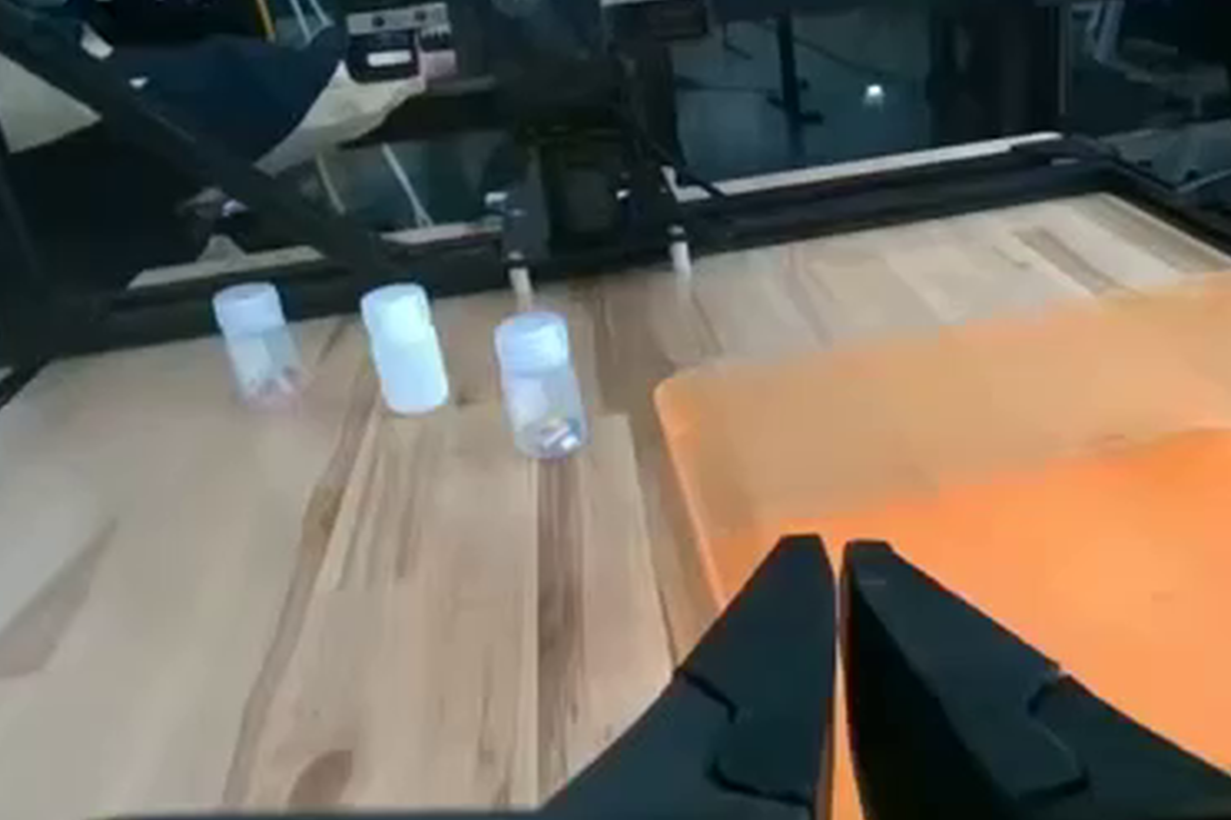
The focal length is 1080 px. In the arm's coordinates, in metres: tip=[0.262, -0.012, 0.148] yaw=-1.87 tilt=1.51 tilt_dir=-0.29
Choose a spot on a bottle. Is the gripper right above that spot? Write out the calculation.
Bottle: at (539, 376)
Spot straight below the gripper: below the picture
Offset right in the picture ≈ -0.118 m
Offset up in the picture ≈ 0.354 m
Picture right, in the arm's axes = (cos(yaw), sin(yaw)) = (cos(-1.87), sin(-1.87)) = (-0.295, -0.956)
Picture up, in the arm's axes = (-sin(yaw), cos(yaw)) = (0.956, -0.295)
Move = offset right × picture right + offset up × picture up = -0.118 × (-0.295, -0.956) + 0.354 × (0.956, -0.295) = (0.373, 0.008) m
Goal = tip + move = (0.262, -0.012) + (0.373, 0.008) = (0.635, -0.004) m
Distance to move = √(0.373² + 0.008²) = 0.373 m
Lined up (within 0.02 m)? 0.373 ≥ 0.02, so no
